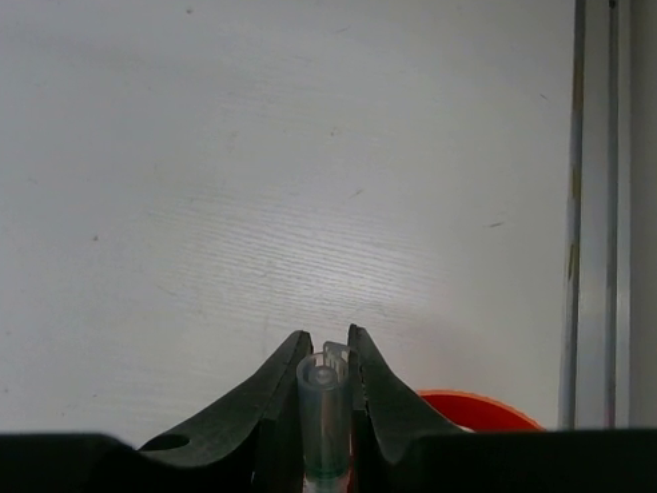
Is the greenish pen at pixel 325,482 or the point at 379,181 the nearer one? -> greenish pen at pixel 325,482
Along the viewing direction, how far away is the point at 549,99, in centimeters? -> 36.6
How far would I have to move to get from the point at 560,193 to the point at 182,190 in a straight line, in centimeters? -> 24.2
